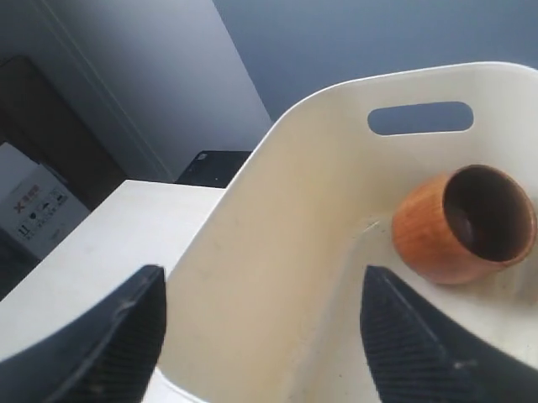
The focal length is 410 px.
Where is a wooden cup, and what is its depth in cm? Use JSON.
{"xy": [464, 226], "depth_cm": 31.8}
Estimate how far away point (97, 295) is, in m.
0.487
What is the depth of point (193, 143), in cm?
127.9
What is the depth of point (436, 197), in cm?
27.1
